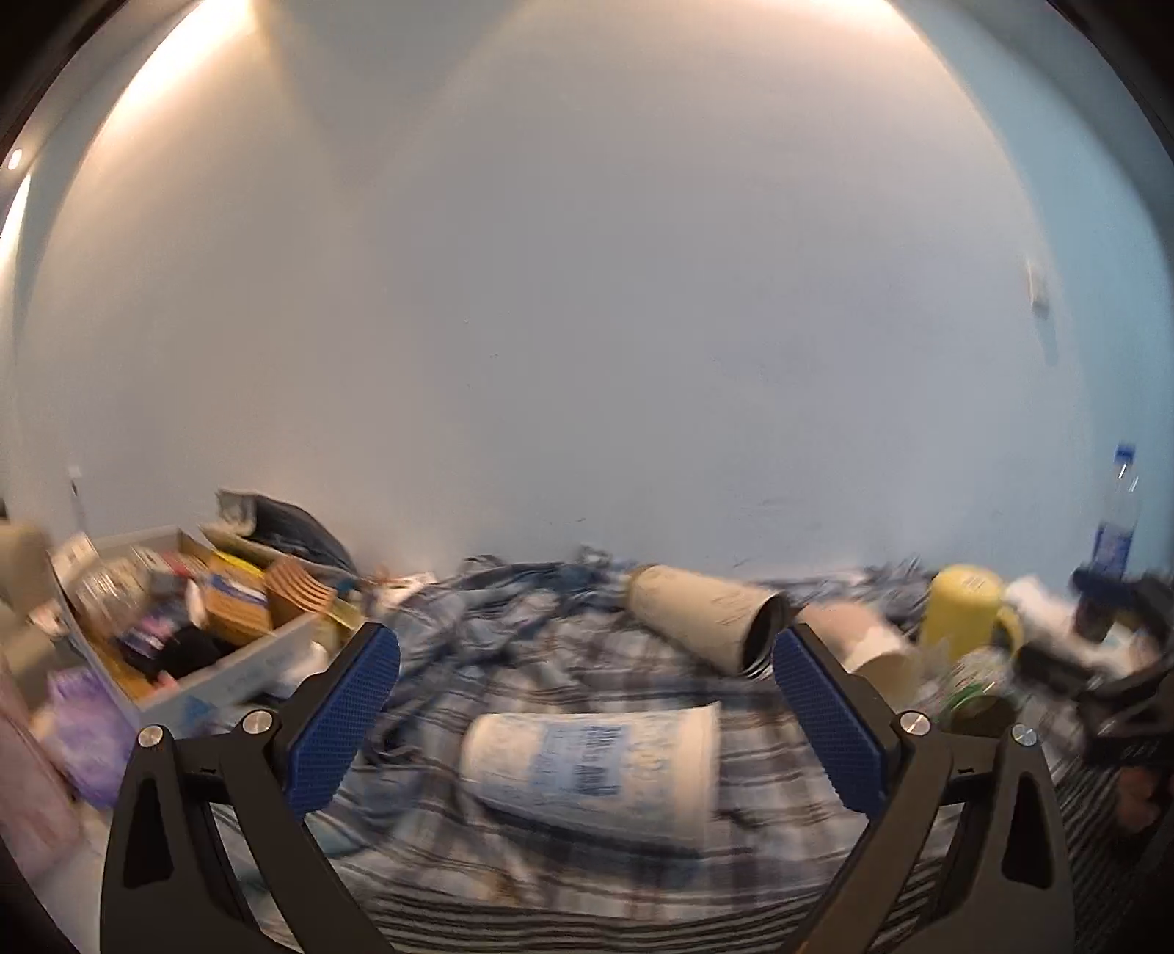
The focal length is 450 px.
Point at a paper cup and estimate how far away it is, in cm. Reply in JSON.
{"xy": [723, 621], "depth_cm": 35.3}
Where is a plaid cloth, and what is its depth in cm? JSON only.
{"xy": [523, 637], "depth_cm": 43.4}
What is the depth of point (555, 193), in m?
0.480
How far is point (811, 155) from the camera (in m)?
0.465
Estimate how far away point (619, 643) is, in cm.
42.5
